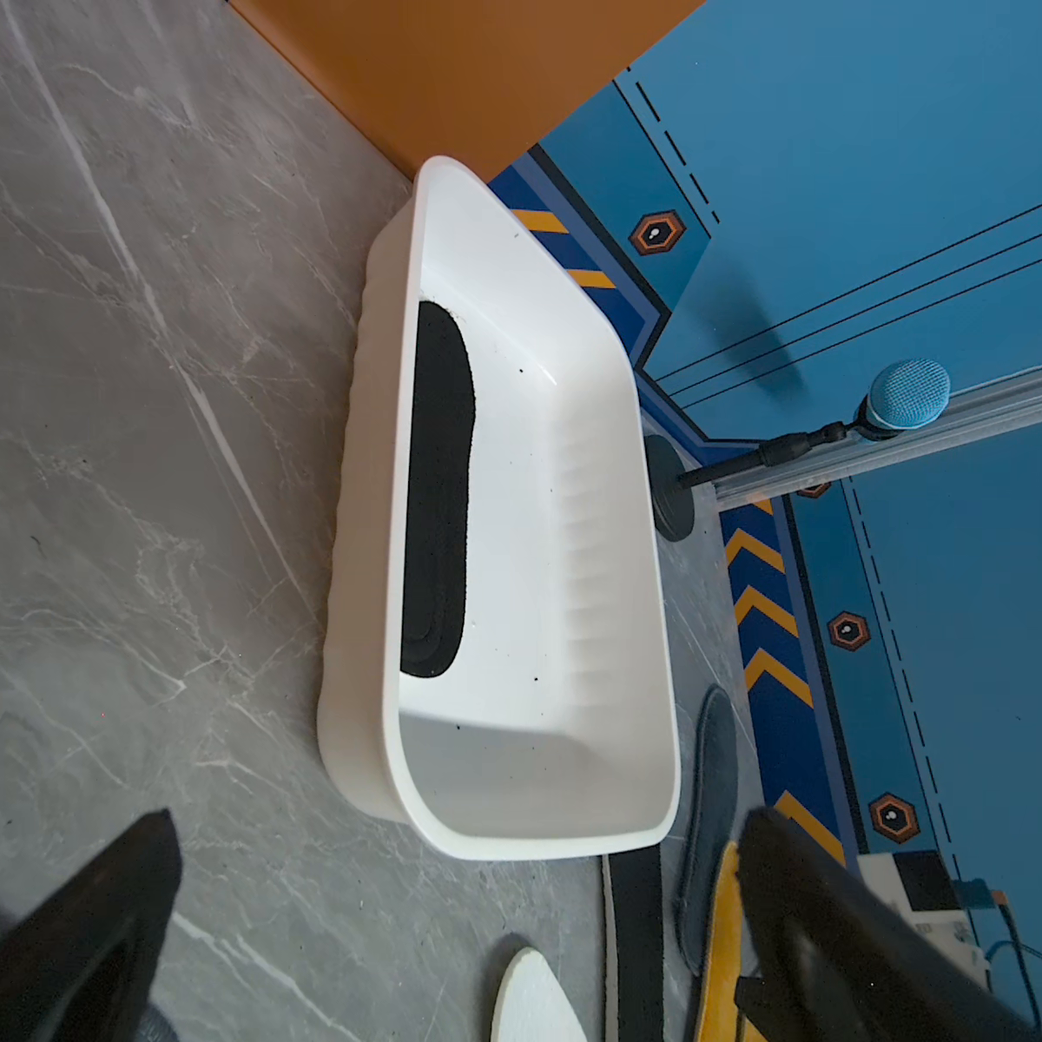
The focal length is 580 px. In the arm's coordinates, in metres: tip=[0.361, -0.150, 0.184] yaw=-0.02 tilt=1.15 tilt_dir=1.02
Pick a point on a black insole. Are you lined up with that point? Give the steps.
Black insole: at (444, 392)
Going straight down, the gripper lands at: (88, 824)
Offset right in the picture ~ 0.143 m
Offset up in the picture ~ 0.232 m
Picture right, in the arm's axes = (cos(yaw), sin(yaw)) = (cos(-0.02), sin(-0.02)) = (1.000, -0.020)
Picture up, in the arm's axes = (-sin(yaw), cos(yaw)) = (0.020, 1.000)
Move = offset right * picture right + offset up * picture up = 0.143 * (1.000, -0.020) + 0.232 * (0.020, 1.000) = (0.148, 0.229) m
New position = tip + move = (0.361, -0.150) + (0.148, 0.229) = (0.509, 0.079) m
Distance to move = sqrt(0.148**2 + 0.229**2) = 0.273 m
Lined up (within 0.02 m)? 0.273 >= 0.02, so no
